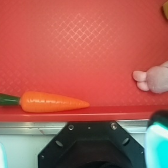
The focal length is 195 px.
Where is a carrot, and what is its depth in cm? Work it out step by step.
Position in the image: (45, 101)
Endpoints: (42, 92), (42, 112)
Span in pixels = 112 - 92 = 20 px
Real span ≈ 2.7 cm
Distance = focal length × real span / span in pixels = 195 × 2.7 / 20 = 26.3 cm
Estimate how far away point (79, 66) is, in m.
0.286
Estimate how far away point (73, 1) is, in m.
0.291
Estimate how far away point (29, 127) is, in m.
0.279
